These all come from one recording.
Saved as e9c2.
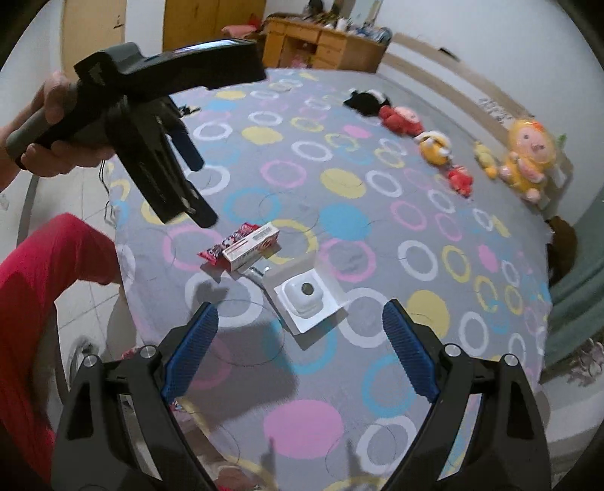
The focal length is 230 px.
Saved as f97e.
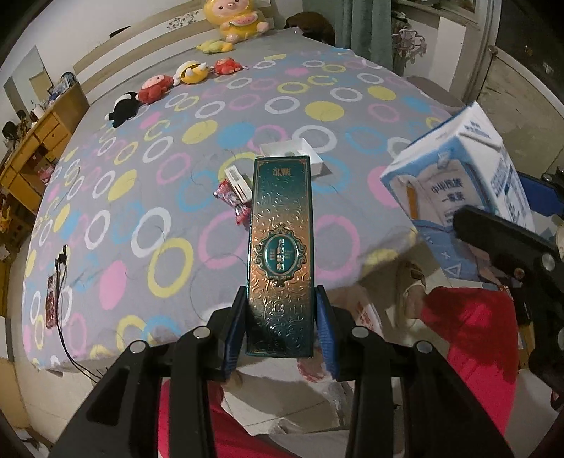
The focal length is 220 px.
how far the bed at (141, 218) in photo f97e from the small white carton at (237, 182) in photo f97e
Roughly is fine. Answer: About 242 millimetres
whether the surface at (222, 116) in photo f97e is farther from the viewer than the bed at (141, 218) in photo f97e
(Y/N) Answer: Y
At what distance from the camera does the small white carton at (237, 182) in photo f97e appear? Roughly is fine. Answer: About 388 millimetres
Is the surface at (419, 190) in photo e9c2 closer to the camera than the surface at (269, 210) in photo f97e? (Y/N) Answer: N
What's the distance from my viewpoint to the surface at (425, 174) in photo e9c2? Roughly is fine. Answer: About 691 millimetres
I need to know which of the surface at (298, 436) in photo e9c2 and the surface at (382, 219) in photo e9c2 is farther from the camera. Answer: The surface at (382, 219) in photo e9c2
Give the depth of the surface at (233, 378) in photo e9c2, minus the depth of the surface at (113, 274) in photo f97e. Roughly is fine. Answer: -89 millimetres
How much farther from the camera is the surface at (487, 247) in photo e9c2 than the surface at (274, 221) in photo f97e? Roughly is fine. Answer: 432 millimetres
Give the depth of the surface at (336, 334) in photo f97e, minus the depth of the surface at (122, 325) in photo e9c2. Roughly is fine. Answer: -522 millimetres
